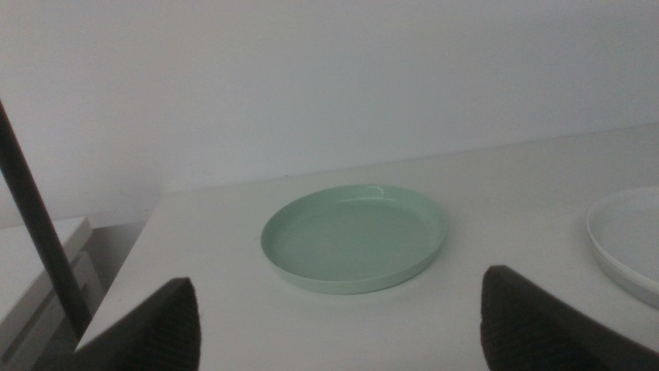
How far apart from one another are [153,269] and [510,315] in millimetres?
430

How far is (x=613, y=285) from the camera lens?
0.354m

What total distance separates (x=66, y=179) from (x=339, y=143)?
36.6cm

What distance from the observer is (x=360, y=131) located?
0.612 m

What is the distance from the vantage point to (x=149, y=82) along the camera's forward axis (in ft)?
1.876

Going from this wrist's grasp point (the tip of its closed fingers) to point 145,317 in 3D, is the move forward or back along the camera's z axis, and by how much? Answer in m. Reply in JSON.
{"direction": "back", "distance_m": 0.027}

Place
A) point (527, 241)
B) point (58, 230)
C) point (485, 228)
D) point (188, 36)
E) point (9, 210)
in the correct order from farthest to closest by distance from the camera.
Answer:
point (9, 210) > point (58, 230) > point (188, 36) > point (485, 228) > point (527, 241)

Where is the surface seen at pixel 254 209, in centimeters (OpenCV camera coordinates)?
(-9.6, 2.6, 56.2)

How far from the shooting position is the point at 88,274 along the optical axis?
24.07 inches

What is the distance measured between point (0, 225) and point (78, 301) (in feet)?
1.089

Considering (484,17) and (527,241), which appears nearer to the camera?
(527,241)

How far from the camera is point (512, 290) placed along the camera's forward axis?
0.101 m

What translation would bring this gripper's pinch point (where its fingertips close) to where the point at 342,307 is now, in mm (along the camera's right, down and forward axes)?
(3, 68, 256)

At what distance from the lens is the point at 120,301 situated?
0.426m

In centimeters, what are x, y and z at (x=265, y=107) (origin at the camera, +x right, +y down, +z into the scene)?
(-8.8, -10.2, 59.2)

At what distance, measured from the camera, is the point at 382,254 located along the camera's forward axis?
434 millimetres

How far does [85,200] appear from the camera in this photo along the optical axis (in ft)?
2.090

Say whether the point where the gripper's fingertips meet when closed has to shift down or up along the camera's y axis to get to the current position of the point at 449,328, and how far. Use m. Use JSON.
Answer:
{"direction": "down", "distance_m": 0.073}

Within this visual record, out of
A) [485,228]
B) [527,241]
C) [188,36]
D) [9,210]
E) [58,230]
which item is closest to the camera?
[527,241]

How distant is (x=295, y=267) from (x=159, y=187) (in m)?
0.293

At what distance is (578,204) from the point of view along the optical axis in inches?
18.61

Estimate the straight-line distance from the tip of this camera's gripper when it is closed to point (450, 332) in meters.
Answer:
0.241

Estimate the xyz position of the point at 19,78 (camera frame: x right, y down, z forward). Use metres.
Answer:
(-0.380, -0.131, 0.562)

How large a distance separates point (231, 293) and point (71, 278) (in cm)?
14.5

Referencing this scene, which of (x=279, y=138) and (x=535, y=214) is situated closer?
(x=535, y=214)

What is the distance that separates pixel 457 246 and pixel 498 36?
0.941 ft

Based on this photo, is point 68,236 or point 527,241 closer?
point 527,241
